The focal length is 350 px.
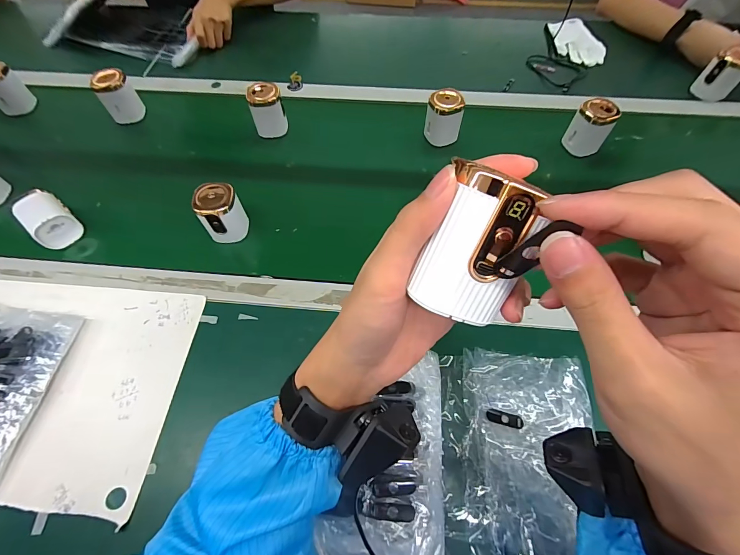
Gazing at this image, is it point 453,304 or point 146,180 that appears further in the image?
point 146,180

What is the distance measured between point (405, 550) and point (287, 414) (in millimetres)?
196

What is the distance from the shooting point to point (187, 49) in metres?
0.731

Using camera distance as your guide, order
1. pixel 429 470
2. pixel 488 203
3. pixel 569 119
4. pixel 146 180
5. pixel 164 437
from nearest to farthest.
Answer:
pixel 488 203, pixel 429 470, pixel 164 437, pixel 569 119, pixel 146 180

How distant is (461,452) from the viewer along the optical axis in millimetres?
377

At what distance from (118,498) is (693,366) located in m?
0.491

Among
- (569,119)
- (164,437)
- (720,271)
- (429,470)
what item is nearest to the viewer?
(720,271)

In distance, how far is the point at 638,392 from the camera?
0.425ft

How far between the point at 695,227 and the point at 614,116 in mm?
584

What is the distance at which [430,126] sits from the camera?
0.612 meters

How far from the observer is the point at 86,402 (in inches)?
16.18

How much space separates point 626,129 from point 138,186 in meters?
1.118

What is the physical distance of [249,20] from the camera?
816 mm

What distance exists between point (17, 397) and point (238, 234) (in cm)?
30.6

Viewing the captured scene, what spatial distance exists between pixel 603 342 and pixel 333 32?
0.987 metres

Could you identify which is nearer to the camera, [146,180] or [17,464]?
[17,464]

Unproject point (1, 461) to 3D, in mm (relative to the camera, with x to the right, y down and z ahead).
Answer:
(-388, 194, 371)

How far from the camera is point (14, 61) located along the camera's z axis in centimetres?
98.8

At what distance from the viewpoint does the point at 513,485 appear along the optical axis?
36.4 centimetres

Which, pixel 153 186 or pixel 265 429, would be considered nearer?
pixel 265 429

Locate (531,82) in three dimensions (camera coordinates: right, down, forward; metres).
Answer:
(0.340, -0.412, 0.744)

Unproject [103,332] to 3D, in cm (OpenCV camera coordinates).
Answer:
(-34.7, 7.2, 45.9)

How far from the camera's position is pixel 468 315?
179 millimetres
